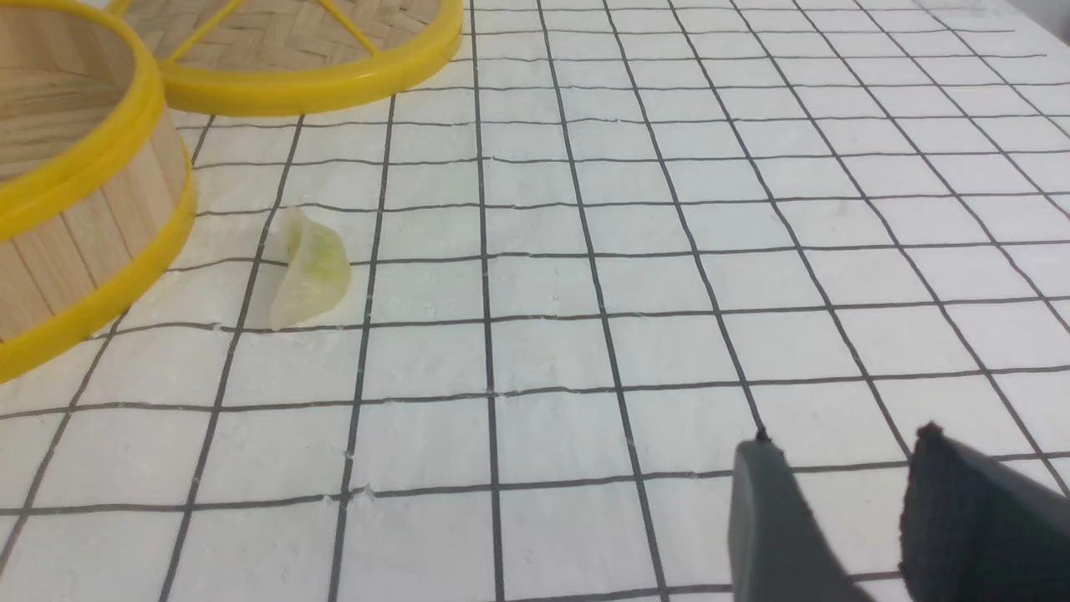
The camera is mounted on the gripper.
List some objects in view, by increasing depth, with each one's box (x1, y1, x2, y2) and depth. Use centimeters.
round bamboo steamer basket: [0, 0, 196, 382]; 28.0 cm
translucent dumpling: [270, 207, 351, 329]; 30.2 cm
round bamboo steamer basket: [109, 0, 463, 116]; 42.4 cm

